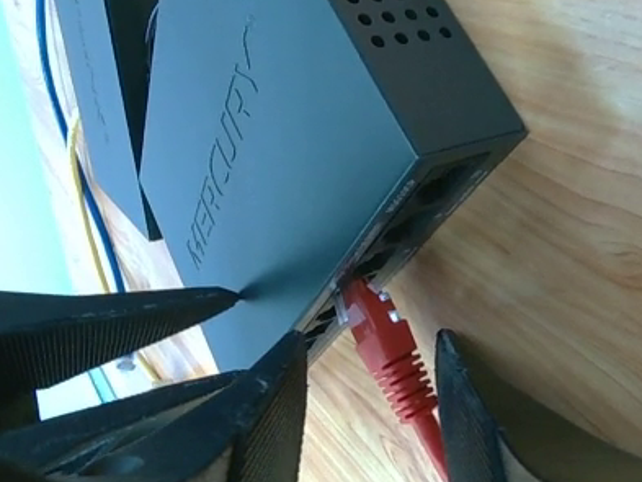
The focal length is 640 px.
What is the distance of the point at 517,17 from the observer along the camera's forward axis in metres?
0.105

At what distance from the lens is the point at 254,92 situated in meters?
0.145

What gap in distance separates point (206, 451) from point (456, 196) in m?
0.070

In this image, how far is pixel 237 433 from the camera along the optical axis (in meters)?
0.084

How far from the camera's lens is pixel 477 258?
13.0cm

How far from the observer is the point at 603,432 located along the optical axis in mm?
111

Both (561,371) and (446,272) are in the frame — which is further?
(446,272)

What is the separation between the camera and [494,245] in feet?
0.408

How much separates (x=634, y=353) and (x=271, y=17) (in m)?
0.093

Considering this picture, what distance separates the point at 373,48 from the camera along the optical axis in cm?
10.7

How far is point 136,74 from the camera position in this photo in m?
0.252

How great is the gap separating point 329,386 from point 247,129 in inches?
3.91

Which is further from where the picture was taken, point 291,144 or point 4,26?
point 4,26

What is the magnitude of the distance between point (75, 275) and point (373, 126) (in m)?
0.759

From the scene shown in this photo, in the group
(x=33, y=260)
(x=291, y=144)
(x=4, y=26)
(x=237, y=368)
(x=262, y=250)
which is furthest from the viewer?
(x=33, y=260)

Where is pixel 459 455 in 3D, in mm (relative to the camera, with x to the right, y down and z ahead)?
(24, 37, 105)

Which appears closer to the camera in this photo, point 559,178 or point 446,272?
point 559,178

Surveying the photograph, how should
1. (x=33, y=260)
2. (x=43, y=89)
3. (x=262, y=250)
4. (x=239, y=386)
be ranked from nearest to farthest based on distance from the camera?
(x=239, y=386)
(x=262, y=250)
(x=43, y=89)
(x=33, y=260)

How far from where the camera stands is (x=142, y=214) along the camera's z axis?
274mm

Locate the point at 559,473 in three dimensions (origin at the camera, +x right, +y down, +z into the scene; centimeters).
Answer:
(2.5, 2.5, 6.4)

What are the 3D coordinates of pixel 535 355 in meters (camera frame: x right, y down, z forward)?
(0.043, 0.023, 0.122)

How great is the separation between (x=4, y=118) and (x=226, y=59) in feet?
2.358

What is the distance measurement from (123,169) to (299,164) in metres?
0.167
